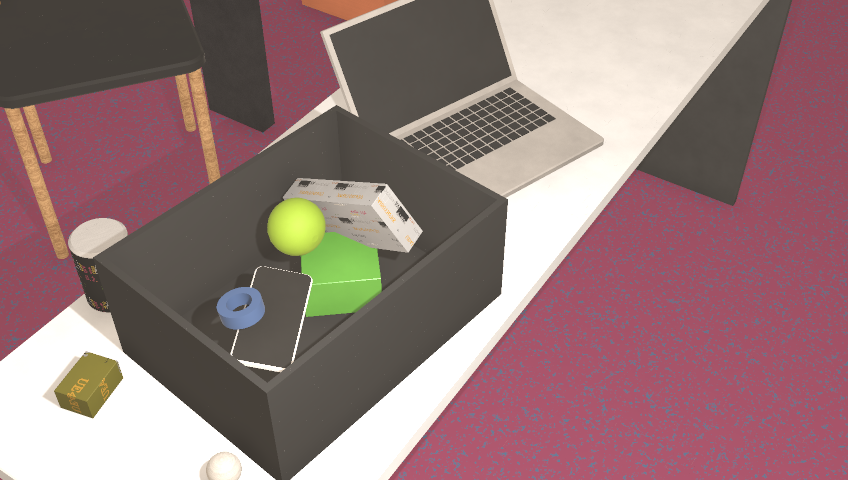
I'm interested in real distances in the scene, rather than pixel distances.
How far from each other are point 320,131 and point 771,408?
1187 mm

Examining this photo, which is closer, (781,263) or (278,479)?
(278,479)

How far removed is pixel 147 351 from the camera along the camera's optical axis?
1.223m

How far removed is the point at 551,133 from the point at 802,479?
0.877 m

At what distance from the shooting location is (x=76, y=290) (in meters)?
2.294

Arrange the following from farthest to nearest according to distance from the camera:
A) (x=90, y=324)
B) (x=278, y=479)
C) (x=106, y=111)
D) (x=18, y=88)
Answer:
(x=106, y=111) > (x=18, y=88) > (x=90, y=324) > (x=278, y=479)

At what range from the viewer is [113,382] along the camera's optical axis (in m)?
1.240

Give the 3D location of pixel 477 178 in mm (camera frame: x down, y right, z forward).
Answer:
(-93, 81, 1522)

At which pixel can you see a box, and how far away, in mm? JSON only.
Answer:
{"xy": [360, 212], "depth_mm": 1269}

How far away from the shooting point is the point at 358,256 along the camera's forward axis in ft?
4.354

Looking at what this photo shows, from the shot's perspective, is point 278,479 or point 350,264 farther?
point 350,264

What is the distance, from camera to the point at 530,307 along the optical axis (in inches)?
88.67

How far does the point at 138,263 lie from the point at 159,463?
0.240 metres

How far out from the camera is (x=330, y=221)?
1.341 m

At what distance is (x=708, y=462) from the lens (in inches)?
76.97

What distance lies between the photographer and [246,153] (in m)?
2.654

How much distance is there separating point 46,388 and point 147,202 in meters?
1.313

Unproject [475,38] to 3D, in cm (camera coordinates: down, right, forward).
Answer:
(-33.1, 8.5, 165.9)
